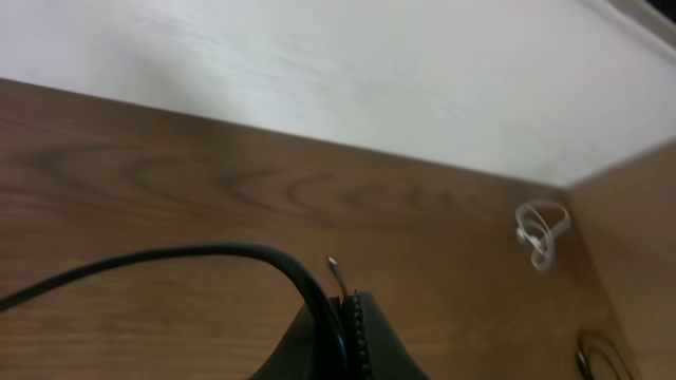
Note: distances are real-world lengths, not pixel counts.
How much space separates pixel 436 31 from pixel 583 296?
0.705 metres

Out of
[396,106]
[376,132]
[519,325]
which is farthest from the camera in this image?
[519,325]

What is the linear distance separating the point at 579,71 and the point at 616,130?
0.889 feet

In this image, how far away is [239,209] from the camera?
0.465m

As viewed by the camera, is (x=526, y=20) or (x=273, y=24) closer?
(x=273, y=24)

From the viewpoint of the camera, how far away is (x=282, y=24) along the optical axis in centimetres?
37.7

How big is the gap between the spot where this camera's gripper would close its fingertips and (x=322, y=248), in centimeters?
41.0

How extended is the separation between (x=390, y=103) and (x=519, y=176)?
48.4 centimetres

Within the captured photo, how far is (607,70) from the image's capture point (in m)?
0.513

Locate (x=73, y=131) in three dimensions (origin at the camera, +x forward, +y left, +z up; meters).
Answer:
(0.406, 0.319, 0.071)

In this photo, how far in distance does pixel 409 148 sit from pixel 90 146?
493mm

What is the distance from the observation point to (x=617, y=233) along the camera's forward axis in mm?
811

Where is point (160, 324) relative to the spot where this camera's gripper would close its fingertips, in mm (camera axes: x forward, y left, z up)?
(272, 193, -111)

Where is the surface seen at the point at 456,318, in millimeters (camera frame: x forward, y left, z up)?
(566, -193, -212)

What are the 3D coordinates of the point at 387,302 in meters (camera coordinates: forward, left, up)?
(0.515, -0.070, -0.168)

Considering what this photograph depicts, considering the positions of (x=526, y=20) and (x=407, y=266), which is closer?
(x=526, y=20)

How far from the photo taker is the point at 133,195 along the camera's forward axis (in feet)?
1.339

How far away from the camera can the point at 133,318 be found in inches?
14.09

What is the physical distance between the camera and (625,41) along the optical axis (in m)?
0.467

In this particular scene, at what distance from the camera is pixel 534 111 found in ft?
1.924

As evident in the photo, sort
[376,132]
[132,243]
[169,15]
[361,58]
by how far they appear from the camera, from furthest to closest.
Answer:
[376,132], [361,58], [132,243], [169,15]

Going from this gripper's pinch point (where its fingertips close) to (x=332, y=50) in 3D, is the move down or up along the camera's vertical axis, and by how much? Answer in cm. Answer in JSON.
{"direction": "up", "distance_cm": 20.5}

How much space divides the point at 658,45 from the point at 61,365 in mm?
822

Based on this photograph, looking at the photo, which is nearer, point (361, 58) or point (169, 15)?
point (169, 15)

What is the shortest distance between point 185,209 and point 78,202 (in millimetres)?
110

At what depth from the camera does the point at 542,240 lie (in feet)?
2.571

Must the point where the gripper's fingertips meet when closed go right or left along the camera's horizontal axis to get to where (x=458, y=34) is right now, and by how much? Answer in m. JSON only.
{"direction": "right", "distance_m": 0.146}
